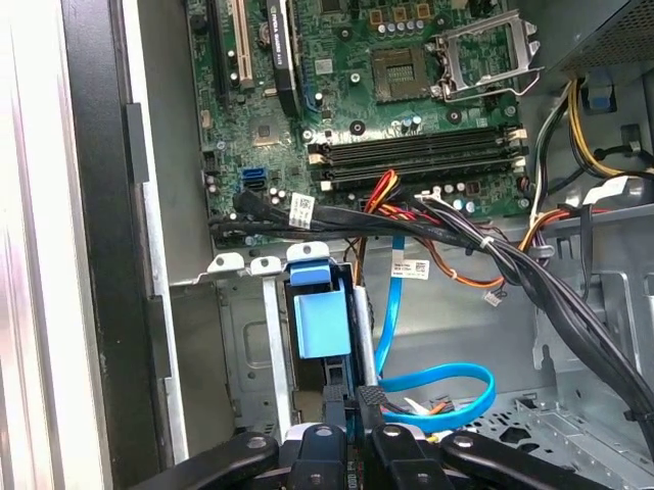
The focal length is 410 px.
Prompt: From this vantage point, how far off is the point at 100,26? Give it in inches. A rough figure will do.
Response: 6 inches

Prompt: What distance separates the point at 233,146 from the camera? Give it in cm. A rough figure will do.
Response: 31 centimetres

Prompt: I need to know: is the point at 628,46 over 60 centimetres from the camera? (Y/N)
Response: N

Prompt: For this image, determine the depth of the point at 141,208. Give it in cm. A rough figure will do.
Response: 16 centimetres

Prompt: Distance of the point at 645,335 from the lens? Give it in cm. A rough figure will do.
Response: 21 centimetres

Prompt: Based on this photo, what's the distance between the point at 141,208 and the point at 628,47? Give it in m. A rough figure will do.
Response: 0.31 metres

